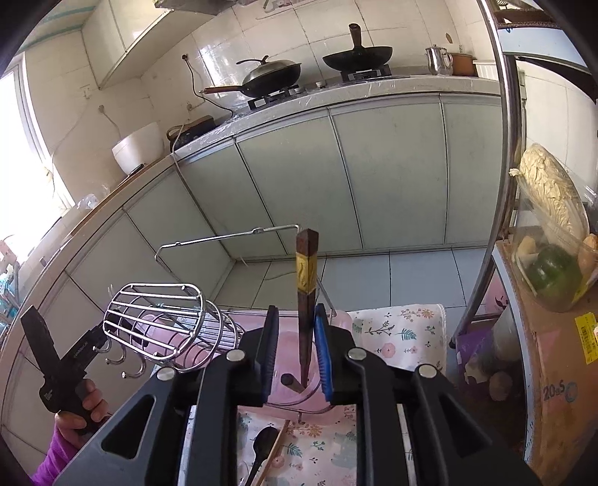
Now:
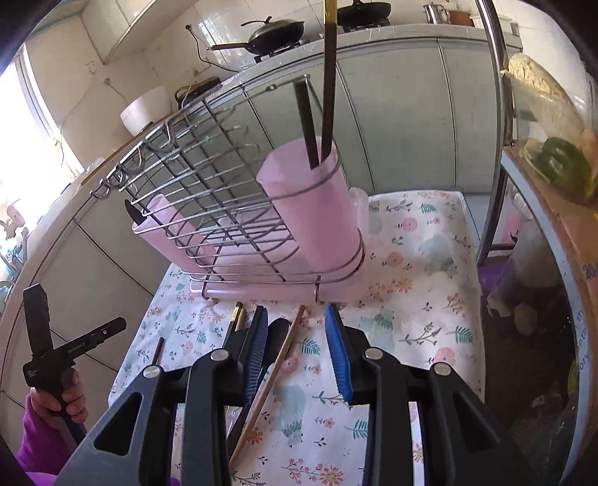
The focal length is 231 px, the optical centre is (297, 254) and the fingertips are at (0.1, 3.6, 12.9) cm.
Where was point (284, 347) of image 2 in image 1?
[274, 449]
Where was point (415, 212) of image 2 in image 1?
[395, 337]
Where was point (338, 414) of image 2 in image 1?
out of view
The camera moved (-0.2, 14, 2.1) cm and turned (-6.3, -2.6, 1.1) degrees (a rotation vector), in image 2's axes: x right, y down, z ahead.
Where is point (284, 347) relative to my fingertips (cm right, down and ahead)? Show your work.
In image 1: (274, 449)
Lens distortion: too large to triangulate
Depth by eye ≈ 23.5 cm
Right of the camera ≈ -1.4 cm
Down from the camera ≈ 10.1 cm
From the fingertips = (right, down, depth) - fingertips = (-1.4, 10.1, 23.5) - (0.1, 3.6, 12.9) = (-1.5, 6.5, 10.6) cm
Between the fingers? no
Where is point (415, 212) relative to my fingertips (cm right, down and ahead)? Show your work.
In image 1: (395, 337)
Lens distortion: too large to triangulate
Depth by eye ≈ 27.8 cm
Right of the camera ≈ 15.8 cm
Down from the camera ≈ -5.7 cm
From the fingertips = (right, down, depth) - fingertips = (15.8, -5.7, 27.8) - (0.1, 3.6, 12.9) = (15.7, -9.3, 14.9) cm
Between the fingers? no
